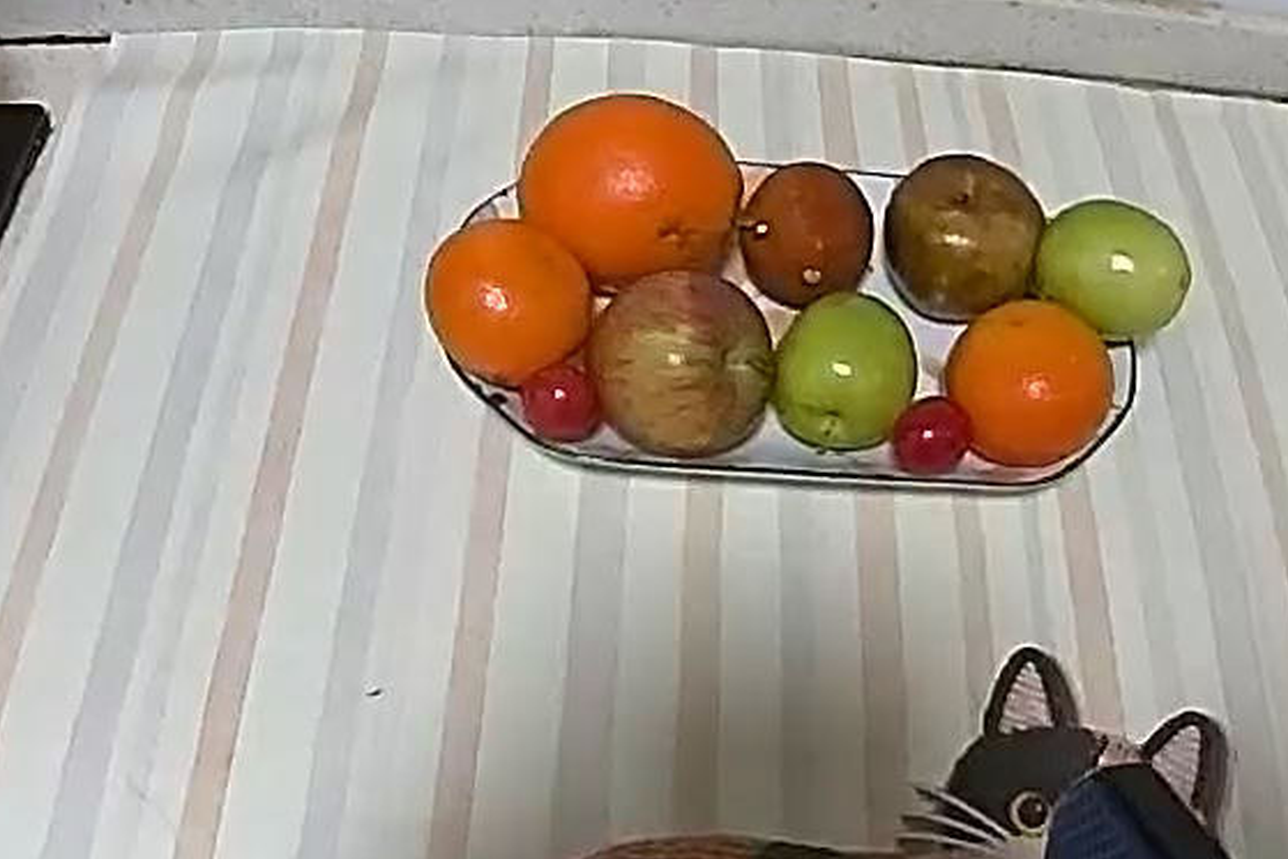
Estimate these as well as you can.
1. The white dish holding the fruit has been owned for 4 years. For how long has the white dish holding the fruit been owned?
4 years
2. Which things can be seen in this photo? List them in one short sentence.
There are orange, green, brownish and small red fruits on a white dish with a dark rim, a striped cloth, and a cat picture.
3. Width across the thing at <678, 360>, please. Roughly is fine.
0.07 m
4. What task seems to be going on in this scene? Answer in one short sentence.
Pieces of fruit seem to be being arranged on, or picked from, a plate.
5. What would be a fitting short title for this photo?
Assorted fruit on a striped tablecloth
